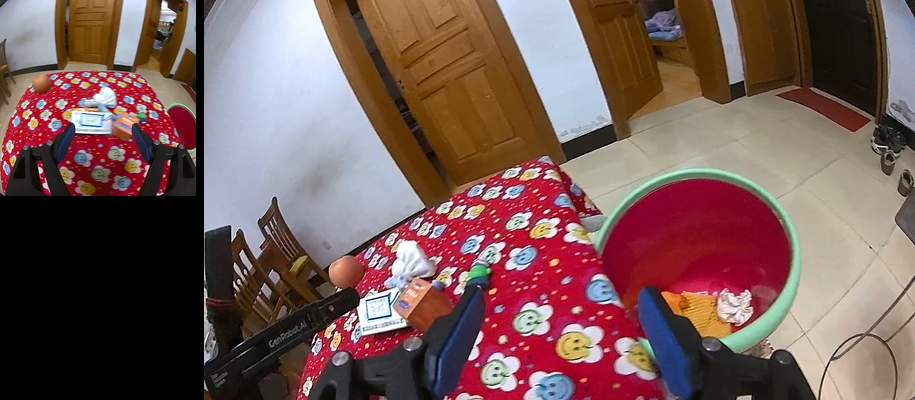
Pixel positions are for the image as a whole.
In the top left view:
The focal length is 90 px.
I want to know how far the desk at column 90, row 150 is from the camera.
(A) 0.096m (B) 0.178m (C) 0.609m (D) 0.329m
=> (B) 0.178m
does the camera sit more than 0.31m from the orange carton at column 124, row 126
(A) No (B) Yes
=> (A) No
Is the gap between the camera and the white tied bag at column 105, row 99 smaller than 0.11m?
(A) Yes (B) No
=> (B) No
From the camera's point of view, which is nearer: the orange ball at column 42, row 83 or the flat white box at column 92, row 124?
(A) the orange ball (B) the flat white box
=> (B) the flat white box
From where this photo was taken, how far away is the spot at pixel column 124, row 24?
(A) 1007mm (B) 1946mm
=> (A) 1007mm
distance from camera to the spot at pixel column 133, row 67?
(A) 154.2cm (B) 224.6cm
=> (A) 154.2cm
